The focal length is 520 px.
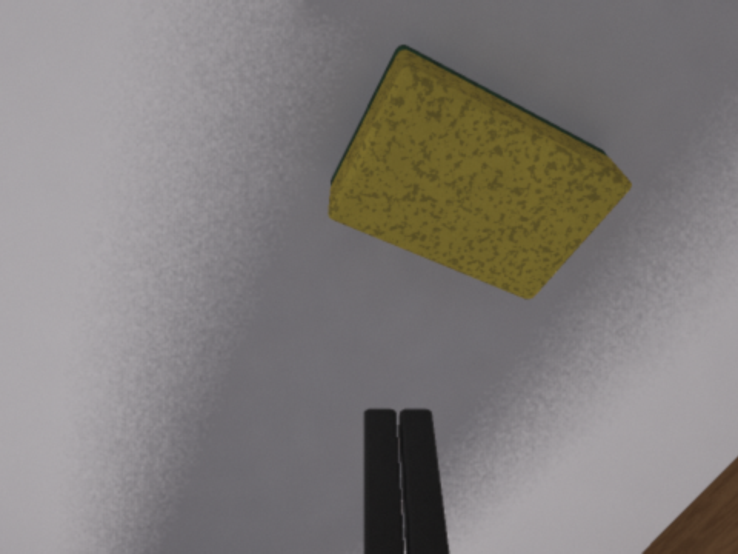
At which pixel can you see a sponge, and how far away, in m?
(471, 177), 0.181 m

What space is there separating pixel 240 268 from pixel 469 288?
0.108 metres

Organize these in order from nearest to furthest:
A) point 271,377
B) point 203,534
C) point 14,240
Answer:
point 14,240 < point 271,377 < point 203,534

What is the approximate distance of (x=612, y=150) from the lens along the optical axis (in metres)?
0.207

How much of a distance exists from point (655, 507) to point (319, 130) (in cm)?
35.8

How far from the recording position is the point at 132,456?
1.079 feet

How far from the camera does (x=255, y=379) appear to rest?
0.939 feet

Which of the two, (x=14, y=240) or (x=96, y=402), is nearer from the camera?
(x=14, y=240)

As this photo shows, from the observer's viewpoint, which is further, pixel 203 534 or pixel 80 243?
pixel 203 534

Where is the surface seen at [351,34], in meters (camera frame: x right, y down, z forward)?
(-0.006, -0.083, 0.180)

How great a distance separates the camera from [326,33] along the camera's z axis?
179 mm

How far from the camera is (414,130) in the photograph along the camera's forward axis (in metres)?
0.171

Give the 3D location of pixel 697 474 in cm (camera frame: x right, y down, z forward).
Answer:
(21.8, 13.1, 34.9)

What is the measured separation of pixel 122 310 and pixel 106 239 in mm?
42

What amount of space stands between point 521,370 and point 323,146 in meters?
0.164

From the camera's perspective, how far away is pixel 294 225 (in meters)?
0.226

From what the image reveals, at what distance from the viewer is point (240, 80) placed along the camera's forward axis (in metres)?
0.188

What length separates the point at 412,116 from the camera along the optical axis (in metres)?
0.168
